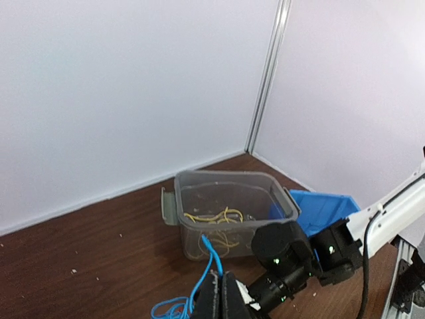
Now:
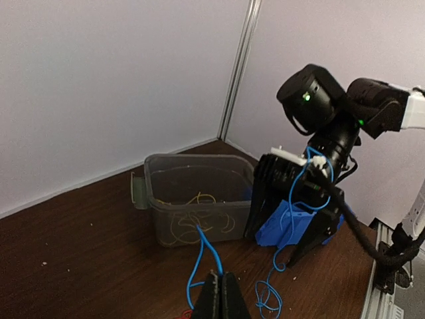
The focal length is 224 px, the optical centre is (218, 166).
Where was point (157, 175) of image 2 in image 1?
[186, 190]
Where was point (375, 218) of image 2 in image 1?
[397, 235]
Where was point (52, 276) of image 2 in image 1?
[81, 283]
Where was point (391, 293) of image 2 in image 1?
[407, 312]
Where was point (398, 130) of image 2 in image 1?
moved
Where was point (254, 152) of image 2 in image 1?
[281, 166]
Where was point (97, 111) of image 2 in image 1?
[128, 126]
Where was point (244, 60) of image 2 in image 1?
[271, 74]
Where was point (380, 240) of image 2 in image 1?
[401, 258]
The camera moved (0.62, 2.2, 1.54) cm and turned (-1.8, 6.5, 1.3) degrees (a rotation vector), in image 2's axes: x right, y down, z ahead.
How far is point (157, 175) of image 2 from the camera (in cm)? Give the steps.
In image 1: (186, 190)
Lens distortion: small
With the camera's turn undone = (186, 190) rotated by (1.8, -6.5, -1.3) degrees = (160, 184)
Parallax in y = 184 - 175 = 9 px, too small to triangulate
Depth by eye ≈ 48.1 cm
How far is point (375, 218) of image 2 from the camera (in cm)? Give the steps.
In image 1: (397, 235)
Lens distortion: too large to triangulate
Depth by eye ≈ 65.1 cm
